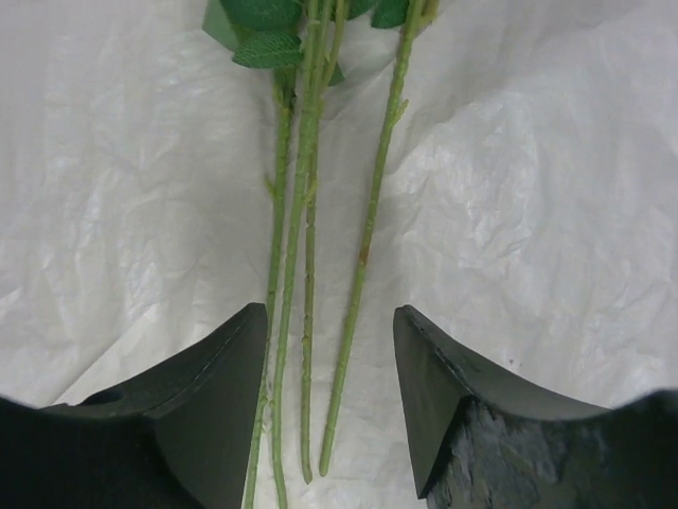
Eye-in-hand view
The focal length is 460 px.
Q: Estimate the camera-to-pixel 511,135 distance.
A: 256 mm
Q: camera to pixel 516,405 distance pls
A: 71 mm
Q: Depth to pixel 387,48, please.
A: 251 mm
